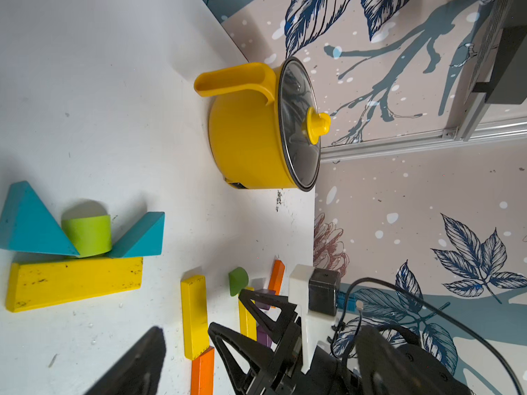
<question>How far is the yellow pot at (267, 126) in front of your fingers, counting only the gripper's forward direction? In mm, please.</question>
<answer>227 millimetres</answer>
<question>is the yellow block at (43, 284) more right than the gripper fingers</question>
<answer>No</answer>
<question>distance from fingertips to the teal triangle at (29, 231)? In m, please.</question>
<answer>0.161 metres</answer>
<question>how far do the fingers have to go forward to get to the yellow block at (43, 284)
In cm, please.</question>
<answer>6.0 centimetres</answer>
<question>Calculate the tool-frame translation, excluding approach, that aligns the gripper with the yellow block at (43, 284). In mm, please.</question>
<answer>153 millimetres left and 35 millimetres down</answer>
